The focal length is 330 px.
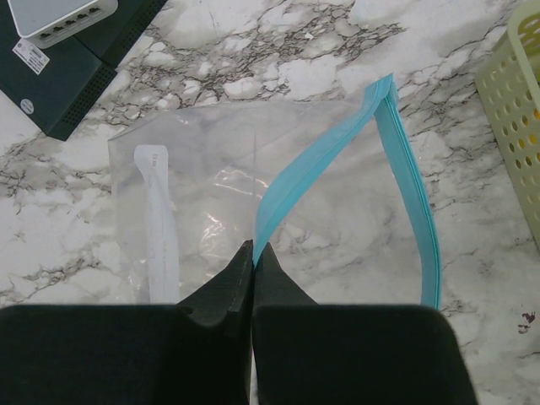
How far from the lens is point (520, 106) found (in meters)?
0.239

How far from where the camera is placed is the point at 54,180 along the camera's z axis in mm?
375

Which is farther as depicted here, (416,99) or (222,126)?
(222,126)

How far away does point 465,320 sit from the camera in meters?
0.295

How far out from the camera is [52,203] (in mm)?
375

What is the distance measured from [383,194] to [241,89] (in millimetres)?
177

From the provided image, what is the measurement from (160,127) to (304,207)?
176mm

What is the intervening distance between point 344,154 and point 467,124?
0.114 meters

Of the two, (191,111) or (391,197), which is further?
(191,111)

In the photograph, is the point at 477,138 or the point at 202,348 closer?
the point at 202,348

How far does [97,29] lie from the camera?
1.126 feet

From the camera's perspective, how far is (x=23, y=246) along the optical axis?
0.380m

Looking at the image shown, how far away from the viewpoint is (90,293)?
1.189 feet

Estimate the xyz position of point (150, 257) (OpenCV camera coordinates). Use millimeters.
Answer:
(-129, 54, 349)

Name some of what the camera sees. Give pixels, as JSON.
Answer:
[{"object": "clear zip-top bag", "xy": [195, 193]}]

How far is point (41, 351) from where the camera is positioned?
30mm

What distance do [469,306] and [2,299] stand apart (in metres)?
0.501

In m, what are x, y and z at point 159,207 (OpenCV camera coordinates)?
(-0.119, 0.000, 0.345)
